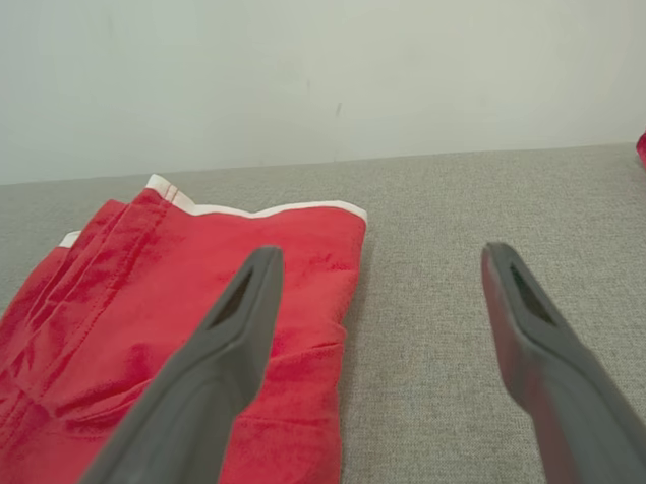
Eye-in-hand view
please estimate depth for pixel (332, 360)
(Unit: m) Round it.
0.21
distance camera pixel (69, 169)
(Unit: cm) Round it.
77
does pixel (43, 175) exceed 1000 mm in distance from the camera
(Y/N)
N
